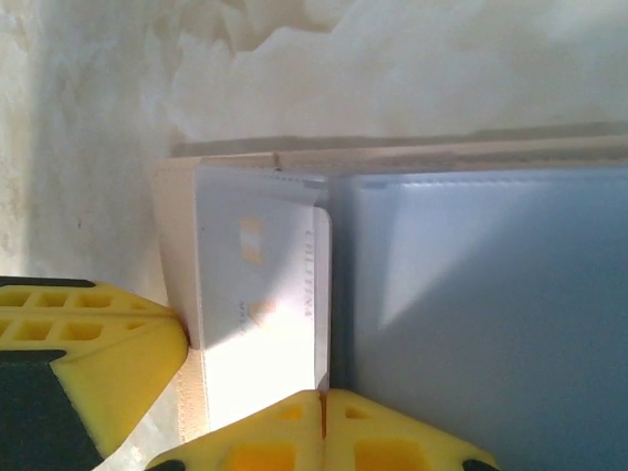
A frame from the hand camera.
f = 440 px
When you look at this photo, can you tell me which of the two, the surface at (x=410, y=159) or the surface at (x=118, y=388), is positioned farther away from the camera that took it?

surface at (x=118, y=388)

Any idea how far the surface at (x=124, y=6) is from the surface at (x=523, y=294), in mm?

165

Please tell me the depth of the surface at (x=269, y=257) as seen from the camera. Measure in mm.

101

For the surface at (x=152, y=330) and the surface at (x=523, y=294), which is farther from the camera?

surface at (x=152, y=330)

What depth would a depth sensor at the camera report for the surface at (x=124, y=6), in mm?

159

